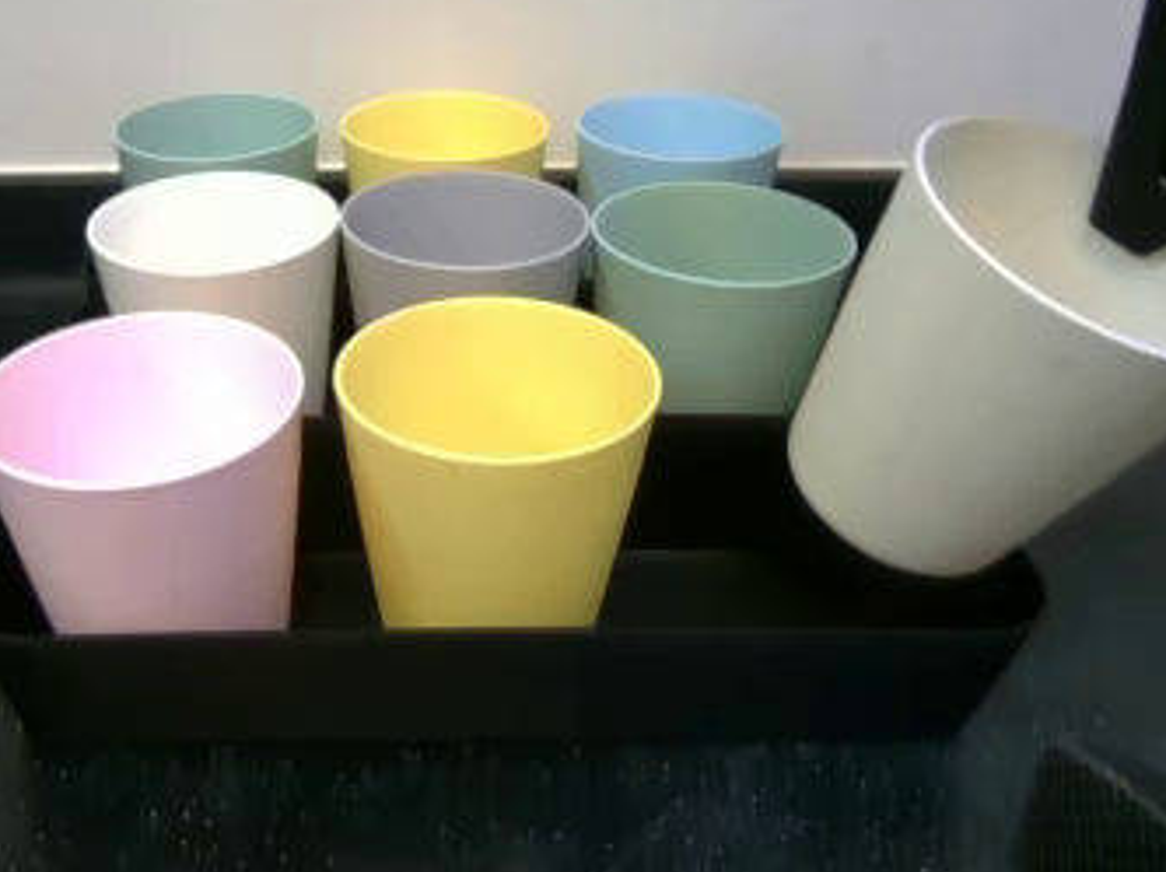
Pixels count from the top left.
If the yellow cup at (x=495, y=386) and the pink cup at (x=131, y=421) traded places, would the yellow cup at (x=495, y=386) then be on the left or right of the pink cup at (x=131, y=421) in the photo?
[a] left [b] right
a
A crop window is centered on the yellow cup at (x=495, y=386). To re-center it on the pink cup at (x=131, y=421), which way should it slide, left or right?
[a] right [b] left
b
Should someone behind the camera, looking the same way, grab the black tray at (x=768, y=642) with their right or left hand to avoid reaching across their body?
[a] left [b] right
b
